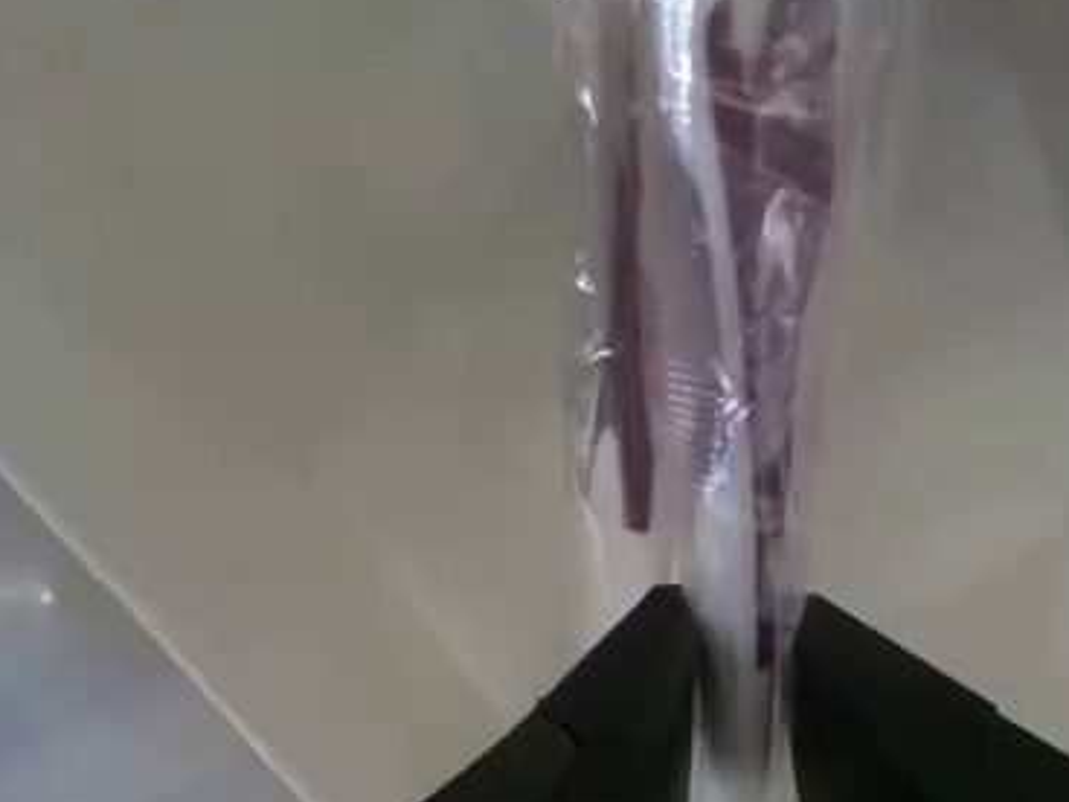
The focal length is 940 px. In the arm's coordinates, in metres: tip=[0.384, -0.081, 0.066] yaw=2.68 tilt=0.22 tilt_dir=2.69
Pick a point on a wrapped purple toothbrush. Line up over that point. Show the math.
Wrapped purple toothbrush: at (739, 315)
Going straight down, the gripper lands at: (740, 628)
Error right in the picture ≈ -0.003 m
Error up in the picture ≈ 0.038 m
Picture right, in the arm's axes = (cos(yaw), sin(yaw)) = (cos(2.68), sin(2.68)) = (-0.895, 0.445)
Picture up, in the arm's axes = (-sin(yaw), cos(yaw)) = (-0.445, -0.895)
Move = error right × picture right + error up × picture up = -0.003 × (-0.895, 0.445) + 0.038 × (-0.445, -0.895) = (-0.014, -0.035) m
New position = tip + move = (0.384, -0.081) + (-0.014, -0.035) = (0.370, -0.116) m
Distance to move = √((-0.014)² + (-0.035)²) = 0.038 m
Already lined up (within 0.02 m)? 0.038 ≥ 0.02, so no
